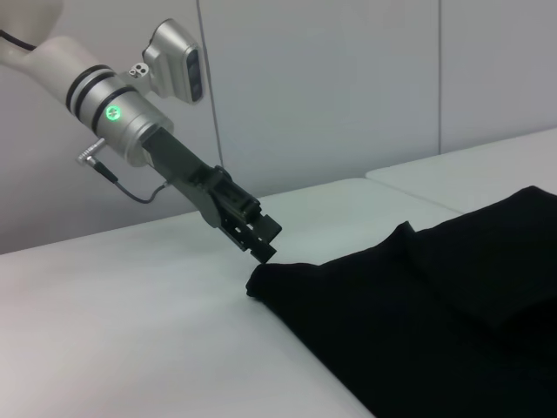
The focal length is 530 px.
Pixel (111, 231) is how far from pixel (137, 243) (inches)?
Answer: Best guess: 3.1 in.
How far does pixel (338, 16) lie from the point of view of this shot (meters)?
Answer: Its depth is about 0.825 m.
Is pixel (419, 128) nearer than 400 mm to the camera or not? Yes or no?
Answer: no
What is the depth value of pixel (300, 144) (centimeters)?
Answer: Looks like 86.4 cm.
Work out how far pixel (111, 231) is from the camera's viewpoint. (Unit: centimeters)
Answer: I'd estimate 73.2 cm.
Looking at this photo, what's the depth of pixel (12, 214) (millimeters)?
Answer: It's 746 mm away.
